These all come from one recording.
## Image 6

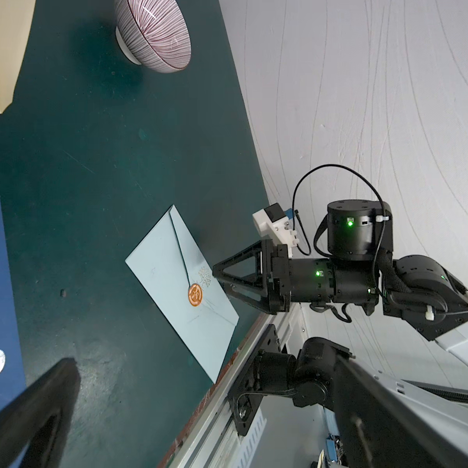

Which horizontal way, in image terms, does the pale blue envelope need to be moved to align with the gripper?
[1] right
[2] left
1
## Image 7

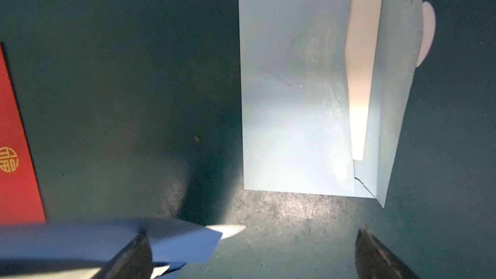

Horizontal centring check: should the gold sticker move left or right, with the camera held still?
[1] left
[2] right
2
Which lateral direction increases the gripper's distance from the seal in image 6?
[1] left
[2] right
2
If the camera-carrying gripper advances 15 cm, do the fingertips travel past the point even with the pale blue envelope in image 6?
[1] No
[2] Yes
1
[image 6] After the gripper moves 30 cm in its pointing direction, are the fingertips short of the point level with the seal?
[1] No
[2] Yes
1
